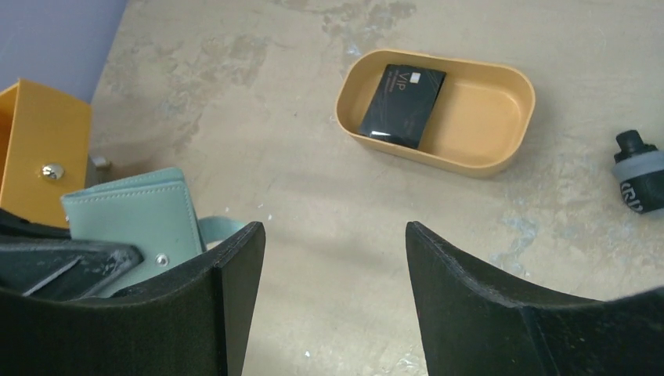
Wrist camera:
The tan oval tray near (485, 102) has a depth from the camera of 34 cm.
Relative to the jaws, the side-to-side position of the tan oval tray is 15 cm right.
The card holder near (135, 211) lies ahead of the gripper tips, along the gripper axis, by 5 cm.
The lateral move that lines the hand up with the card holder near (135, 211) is 13 cm left.
